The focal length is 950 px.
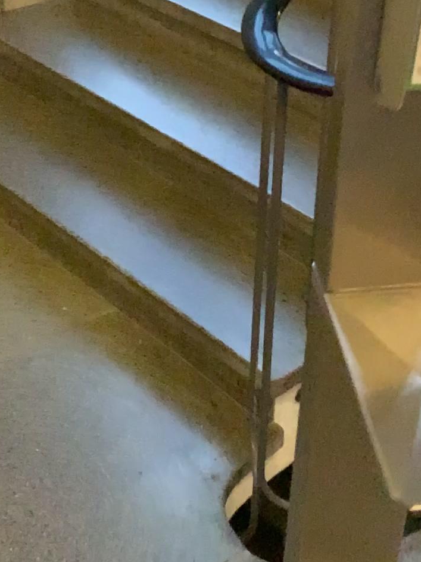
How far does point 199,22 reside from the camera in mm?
2598

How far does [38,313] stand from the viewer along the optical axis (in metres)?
2.22

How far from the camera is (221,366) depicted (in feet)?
6.84

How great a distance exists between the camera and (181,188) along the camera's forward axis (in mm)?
2401

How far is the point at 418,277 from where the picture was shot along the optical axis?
0.95 metres

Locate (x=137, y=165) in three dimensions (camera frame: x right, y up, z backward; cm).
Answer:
(-20, 31, -250)

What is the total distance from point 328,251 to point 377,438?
221mm

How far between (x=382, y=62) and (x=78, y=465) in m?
1.29

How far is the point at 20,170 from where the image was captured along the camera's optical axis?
258 centimetres

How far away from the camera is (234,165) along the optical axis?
2.18 metres

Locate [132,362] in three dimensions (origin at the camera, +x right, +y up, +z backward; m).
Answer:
(-0.17, -0.18, -2.10)

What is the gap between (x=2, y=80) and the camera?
2.83 m

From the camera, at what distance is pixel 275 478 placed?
180 centimetres

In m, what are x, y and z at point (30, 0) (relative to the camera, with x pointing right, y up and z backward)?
(-0.64, 0.99, -3.27)
